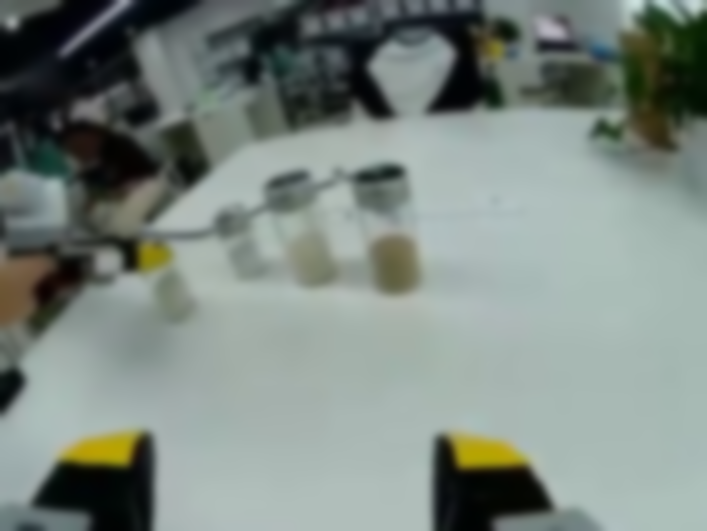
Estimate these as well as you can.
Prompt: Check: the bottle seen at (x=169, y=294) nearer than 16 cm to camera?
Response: No

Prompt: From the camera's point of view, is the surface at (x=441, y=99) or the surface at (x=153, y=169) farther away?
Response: The surface at (x=153, y=169)

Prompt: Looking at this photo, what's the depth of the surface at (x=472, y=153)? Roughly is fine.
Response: Around 66 cm

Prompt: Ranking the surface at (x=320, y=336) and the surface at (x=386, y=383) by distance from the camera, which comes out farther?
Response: The surface at (x=320, y=336)

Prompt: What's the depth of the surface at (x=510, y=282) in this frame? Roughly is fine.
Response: Around 35 cm

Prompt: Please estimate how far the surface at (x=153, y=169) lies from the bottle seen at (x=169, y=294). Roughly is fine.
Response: Around 201 cm

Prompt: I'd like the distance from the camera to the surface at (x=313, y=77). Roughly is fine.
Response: Around 429 cm

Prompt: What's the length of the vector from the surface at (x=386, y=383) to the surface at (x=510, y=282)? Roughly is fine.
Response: Around 17 cm

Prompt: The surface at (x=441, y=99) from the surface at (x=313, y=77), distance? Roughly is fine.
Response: Around 393 cm

